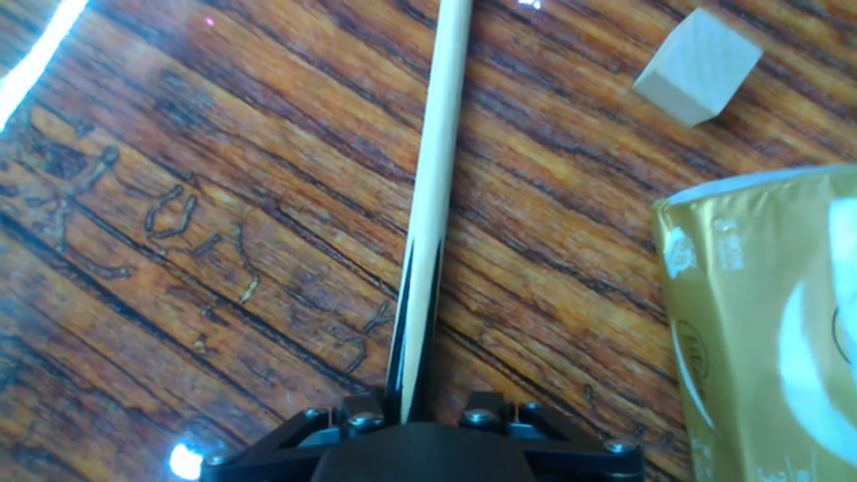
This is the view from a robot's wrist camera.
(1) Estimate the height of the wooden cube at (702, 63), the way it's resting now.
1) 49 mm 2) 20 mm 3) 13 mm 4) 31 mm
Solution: 4
